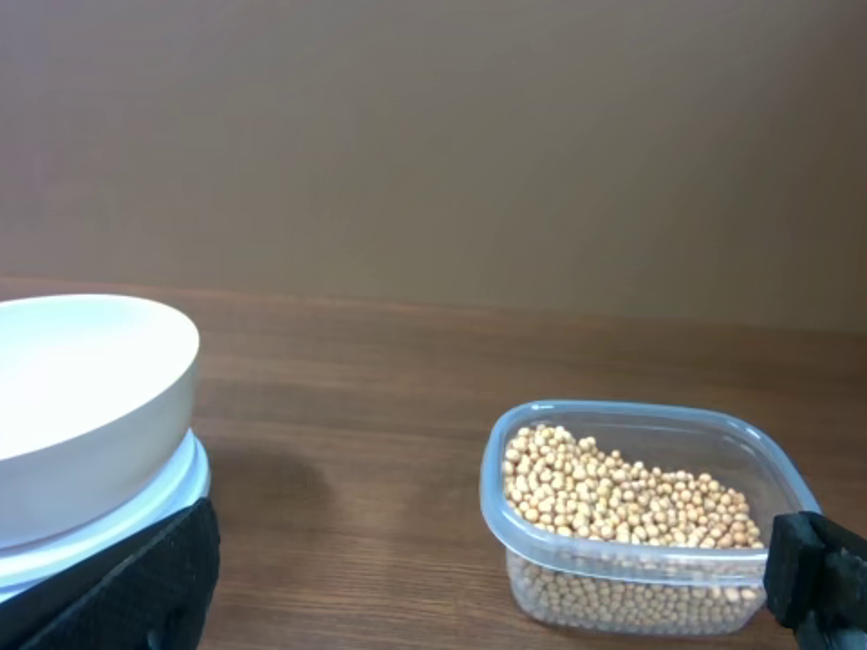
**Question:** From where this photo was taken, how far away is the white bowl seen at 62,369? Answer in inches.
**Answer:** ~14.0 in.

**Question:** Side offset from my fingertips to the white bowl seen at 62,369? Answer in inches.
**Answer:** 10.7 in left.

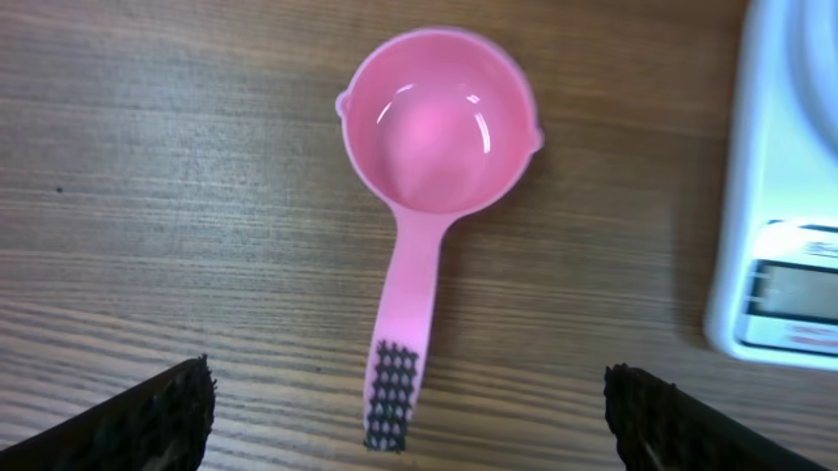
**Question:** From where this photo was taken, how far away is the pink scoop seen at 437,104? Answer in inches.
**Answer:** ~7.4 in.

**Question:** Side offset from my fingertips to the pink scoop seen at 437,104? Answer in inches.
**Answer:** 0.3 in right.

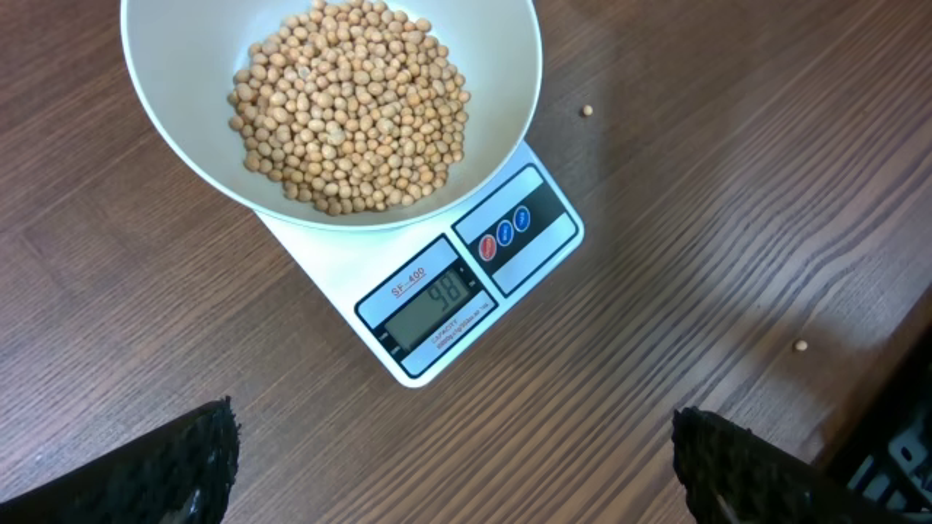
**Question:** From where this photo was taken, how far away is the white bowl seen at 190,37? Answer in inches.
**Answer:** ~8.1 in.

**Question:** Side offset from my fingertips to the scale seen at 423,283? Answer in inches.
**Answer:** 1.0 in left.

